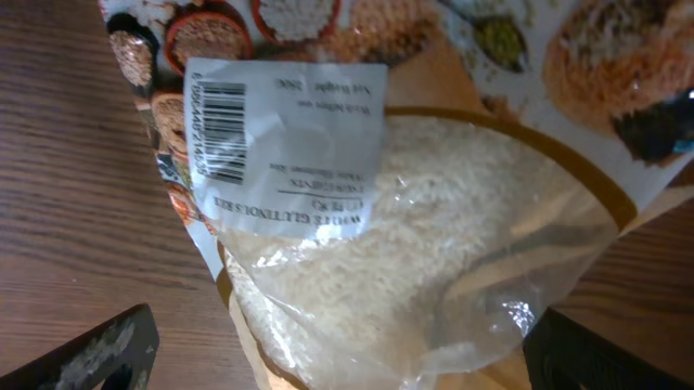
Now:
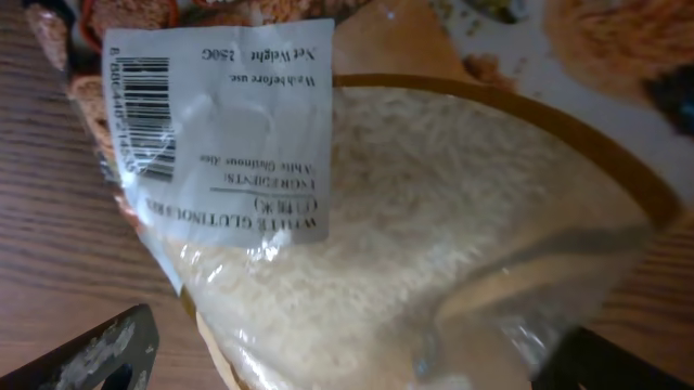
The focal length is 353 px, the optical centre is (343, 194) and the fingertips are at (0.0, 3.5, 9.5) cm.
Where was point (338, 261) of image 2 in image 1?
[371, 250]
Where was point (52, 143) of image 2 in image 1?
[118, 146]
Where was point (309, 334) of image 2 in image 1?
[339, 311]
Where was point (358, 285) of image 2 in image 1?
[384, 270]
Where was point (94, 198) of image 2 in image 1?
[149, 195]
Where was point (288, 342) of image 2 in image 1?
[321, 318]
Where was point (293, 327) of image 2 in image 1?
[326, 305]
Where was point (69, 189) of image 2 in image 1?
[129, 186]
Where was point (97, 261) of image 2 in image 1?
[145, 250]
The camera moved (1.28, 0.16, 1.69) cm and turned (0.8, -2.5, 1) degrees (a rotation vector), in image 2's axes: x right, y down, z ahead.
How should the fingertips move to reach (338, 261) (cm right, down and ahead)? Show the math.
Same point in image 1: (371, 250)
Lens distortion: small
Without the rotation = (371, 250) rotated by (-0.8, 2.5, -1) degrees = (388, 255)
Parallax in x = 388 - 338 = 50 px
Pixels from centre = 388 - 343 = 45 px
Depth = (focal length × move right - pixels from centre × move ahead) / parallax = (353 × 1.28 - 45 × 1.69) / 50 = (451.84 - 76.05) / 50 = 375.79 / 50 = 7.5 cm
Right of the camera = (x - centre x) × depth / focal length = (338 - 343) × 7.5 / 353 = -0.1 cm
Down from the camera = (y - centre y) × depth / focal length = (261 - 194) × 7.5 / 353 = 1.4 cm
Offset = (right, down, depth) - fingertips = (-0.1, 1.4, 7.5) - (0.0, 3.5, 9.5) = (-0.1, -2.1, -2.0) cm
Between the fingers? no
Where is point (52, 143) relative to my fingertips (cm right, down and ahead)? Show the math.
Same point in image 1: (118, 146)
Lens distortion: small
Without the rotation = (118, 146) rotated by (-0.8, 2.5, -1) degrees = (139, 156)
Parallax in x = 139 - 52 = 87 px
Pixels from centre = 139 - 343 = -204 px
Depth = (focal length × move right - pixels from centre × move ahead) / parallax = (353 × 1.28 - (-204) × 1.69) / 87 = (451.84 - (-344.76)) / 87 = 796.6 / 87 = 9.2 cm
Right of the camera ≈ -7.7 cm
Down from the camera ≈ -1.3 cm
Offset = (right, down, depth) - fingertips = (-7.7, -1.3, 9.2) - (0.0, 3.5, 9.5) = (-7.7, -4.8, -0.3) cm
Between the fingers? no
